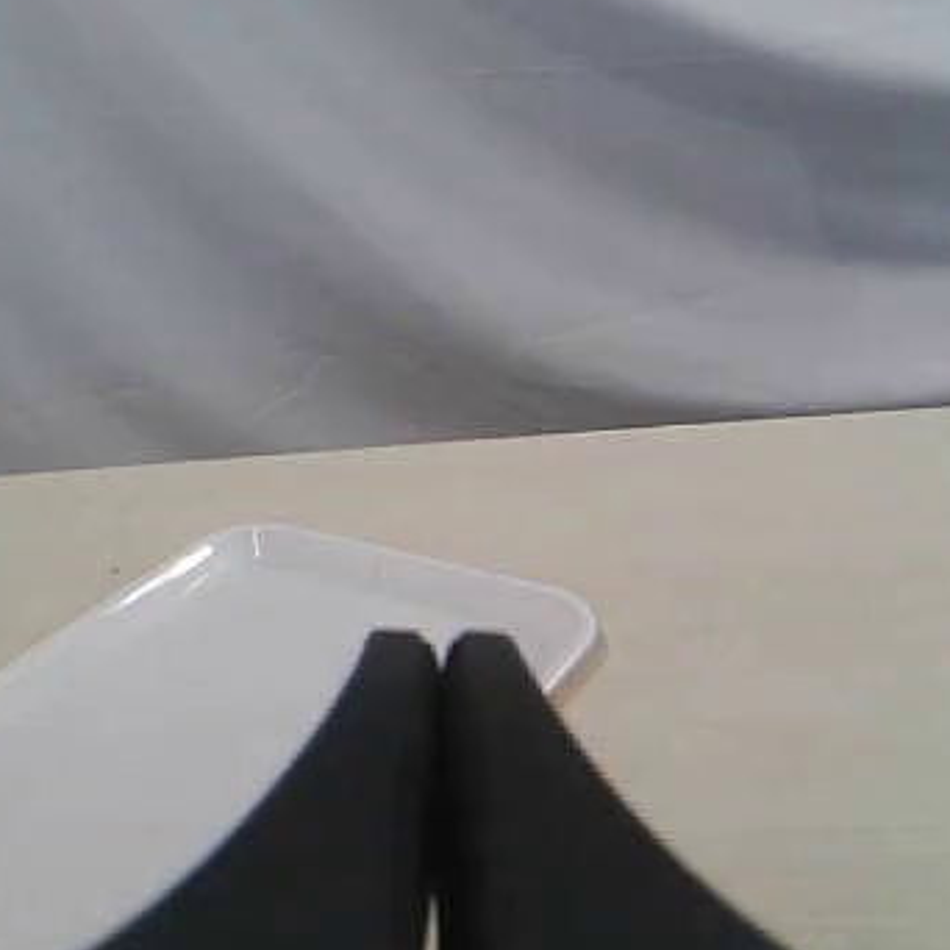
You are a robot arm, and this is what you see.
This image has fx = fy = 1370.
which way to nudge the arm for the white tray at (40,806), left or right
left
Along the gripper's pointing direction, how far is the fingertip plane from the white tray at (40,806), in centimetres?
about 28.9 centimetres
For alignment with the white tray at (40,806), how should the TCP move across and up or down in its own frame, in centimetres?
left by 12.2 centimetres, then down by 22.2 centimetres
